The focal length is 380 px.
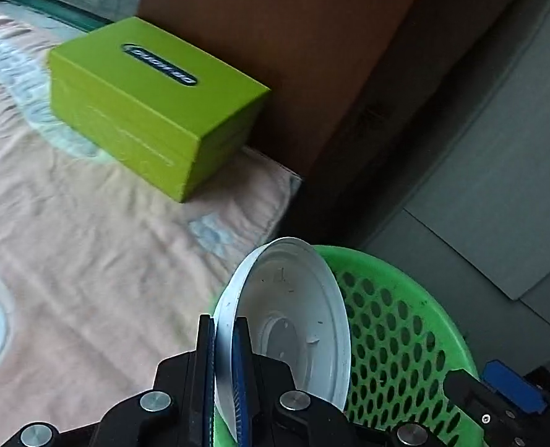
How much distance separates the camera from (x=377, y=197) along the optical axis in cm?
81.7

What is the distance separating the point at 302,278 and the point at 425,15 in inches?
25.01

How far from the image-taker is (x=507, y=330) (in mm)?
803

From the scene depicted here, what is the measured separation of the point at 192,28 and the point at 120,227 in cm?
26.6

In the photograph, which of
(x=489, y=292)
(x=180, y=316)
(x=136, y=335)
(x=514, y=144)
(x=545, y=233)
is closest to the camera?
(x=136, y=335)

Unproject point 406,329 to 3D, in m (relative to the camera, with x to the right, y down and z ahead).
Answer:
(0.144, 0.112, 0.384)

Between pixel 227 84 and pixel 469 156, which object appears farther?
pixel 469 156

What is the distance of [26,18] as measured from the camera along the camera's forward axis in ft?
1.697

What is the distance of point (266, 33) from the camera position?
40.0cm

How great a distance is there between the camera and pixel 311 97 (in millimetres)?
432

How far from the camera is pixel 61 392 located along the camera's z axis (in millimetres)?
209

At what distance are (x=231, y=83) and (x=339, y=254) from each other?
8.14 inches

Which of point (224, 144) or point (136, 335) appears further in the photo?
point (224, 144)

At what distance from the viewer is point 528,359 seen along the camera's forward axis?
827mm

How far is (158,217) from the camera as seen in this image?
347 mm

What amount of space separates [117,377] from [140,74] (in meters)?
0.279

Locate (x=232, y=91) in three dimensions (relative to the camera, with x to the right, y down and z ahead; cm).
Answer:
(-4.1, -13.5, 37.4)

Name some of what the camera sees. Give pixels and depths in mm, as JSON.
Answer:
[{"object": "round white plastic lid", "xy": [296, 332], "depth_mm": 177}]
